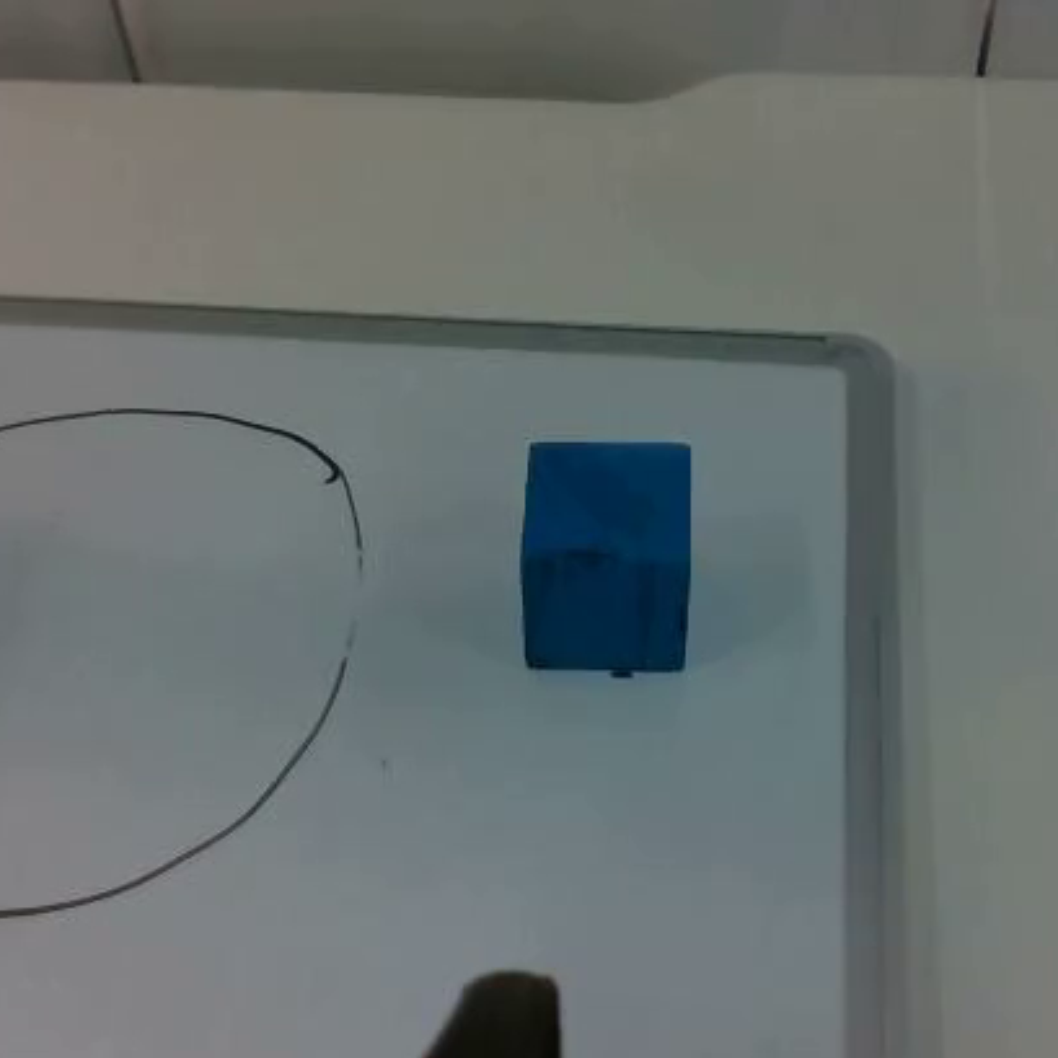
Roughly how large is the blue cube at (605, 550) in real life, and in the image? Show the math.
Physical size ≈ 6.8 cm
Opposite edges: (605, 443), (605, 668)
Apparent size = 668 − 443 = 225 px
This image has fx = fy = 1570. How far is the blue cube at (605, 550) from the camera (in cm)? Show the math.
Depth = focal length × physical size ÷ apparent size = 1570 × 6.8 ÷ 225 = 47.4 cm
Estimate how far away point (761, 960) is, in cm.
41.7
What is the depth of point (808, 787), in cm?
45.4
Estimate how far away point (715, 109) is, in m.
0.700
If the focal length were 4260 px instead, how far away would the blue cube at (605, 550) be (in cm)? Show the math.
Depth = focal length × physical size ÷ apparent size = 4260 × 6.8 ÷ 225 = 128.7 cm
